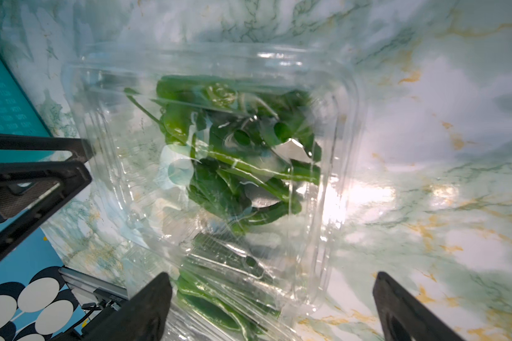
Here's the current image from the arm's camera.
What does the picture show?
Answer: A clear plastic container with green vegetables in it sits on a marble-patterned surface, with dark gripper parts at the edges of the view.
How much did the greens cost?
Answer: The photo doesn't show what they cost, so I can't tell.
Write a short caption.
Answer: Green vegetables in clear plastic packaging on a marbled surface.
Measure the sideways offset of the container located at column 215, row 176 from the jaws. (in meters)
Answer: 0.042 left
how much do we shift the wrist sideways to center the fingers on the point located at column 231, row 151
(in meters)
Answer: 0.026 left
